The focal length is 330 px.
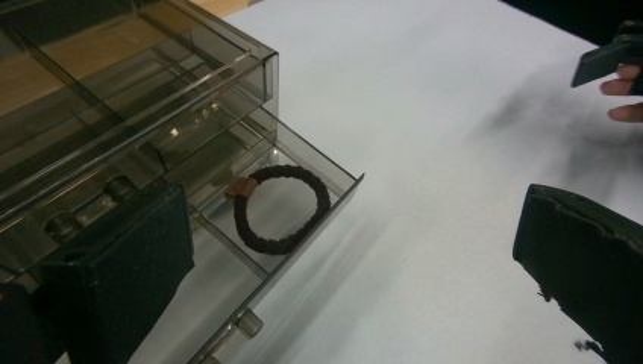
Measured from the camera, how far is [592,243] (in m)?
0.064

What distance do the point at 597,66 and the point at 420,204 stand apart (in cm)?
17.8

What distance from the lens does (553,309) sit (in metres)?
0.230

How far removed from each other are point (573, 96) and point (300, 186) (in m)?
0.336

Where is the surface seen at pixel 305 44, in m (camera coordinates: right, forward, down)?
(-0.018, 0.361, -0.151)

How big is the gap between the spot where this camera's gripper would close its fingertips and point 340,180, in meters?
0.091

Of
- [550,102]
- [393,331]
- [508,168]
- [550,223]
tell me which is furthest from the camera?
[550,102]

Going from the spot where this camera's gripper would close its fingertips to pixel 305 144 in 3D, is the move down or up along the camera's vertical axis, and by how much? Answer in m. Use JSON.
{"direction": "up", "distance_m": 0.031}

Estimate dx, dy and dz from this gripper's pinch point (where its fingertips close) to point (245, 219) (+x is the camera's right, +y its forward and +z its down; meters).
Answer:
(-0.055, 0.081, 0.014)

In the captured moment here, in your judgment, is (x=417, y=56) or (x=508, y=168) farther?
(x=417, y=56)

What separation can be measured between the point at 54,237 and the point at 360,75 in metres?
0.293

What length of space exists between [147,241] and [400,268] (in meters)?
0.194

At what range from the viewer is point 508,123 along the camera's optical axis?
13.03 inches

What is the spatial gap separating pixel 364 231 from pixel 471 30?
0.330 metres

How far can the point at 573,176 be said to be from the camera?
0.301 meters

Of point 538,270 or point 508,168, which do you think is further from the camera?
point 508,168

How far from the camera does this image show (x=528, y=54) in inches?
15.91

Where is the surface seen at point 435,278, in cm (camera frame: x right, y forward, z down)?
(8.1, 23.2, 6.8)

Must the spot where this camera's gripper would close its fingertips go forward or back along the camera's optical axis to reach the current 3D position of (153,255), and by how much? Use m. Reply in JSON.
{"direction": "back", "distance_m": 0.043}

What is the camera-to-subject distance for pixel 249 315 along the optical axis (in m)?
0.158

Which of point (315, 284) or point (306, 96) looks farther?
point (306, 96)

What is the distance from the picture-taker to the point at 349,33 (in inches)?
15.03

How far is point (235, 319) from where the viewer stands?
0.152 meters

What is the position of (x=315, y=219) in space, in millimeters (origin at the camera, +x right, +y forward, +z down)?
(-3, 202, 23)

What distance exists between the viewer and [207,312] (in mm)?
202

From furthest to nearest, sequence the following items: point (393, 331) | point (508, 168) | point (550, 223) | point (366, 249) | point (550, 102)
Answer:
point (550, 102)
point (508, 168)
point (366, 249)
point (393, 331)
point (550, 223)

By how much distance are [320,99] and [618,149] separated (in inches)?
11.92
